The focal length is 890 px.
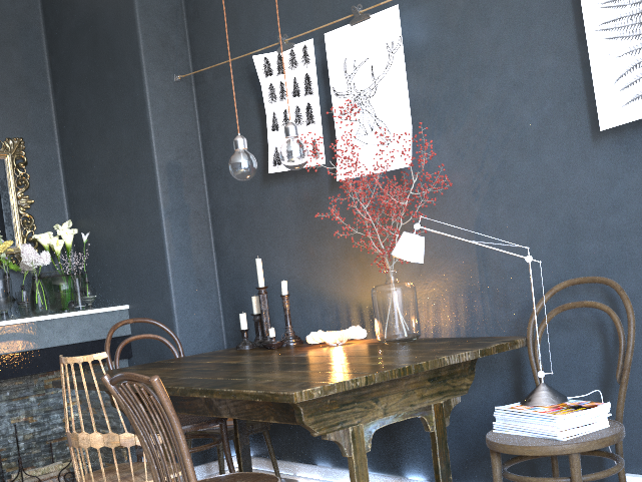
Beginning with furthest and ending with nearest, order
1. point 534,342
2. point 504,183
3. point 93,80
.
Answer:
1. point 93,80
2. point 504,183
3. point 534,342

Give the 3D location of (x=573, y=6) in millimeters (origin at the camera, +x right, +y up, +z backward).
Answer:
(874, 808, -3116)

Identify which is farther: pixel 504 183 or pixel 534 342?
pixel 504 183

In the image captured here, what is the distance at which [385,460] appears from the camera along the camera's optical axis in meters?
3.99

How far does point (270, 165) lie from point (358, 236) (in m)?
0.59

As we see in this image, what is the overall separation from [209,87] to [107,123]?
0.68 meters

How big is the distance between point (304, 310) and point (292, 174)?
2.17ft

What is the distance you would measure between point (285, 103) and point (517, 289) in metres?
1.48

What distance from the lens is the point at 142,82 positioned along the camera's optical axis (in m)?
4.76

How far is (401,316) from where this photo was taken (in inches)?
136

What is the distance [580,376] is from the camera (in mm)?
3177

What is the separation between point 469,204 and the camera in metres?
3.52

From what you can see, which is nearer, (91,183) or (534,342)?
(534,342)

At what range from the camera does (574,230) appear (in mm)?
3162

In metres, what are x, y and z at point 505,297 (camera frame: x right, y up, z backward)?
(0.71, -0.22, -3.41)

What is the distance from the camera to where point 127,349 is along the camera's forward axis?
5075 millimetres

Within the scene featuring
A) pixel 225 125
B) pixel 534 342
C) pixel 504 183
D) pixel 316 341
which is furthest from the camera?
pixel 225 125

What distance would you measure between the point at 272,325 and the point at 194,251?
0.63 metres

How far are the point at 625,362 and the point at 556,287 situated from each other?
39cm

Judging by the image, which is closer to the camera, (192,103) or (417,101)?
(417,101)

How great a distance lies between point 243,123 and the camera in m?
4.62

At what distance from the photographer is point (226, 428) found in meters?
3.97

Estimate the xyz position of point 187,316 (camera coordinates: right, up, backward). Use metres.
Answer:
(-0.71, -0.40, -4.76)
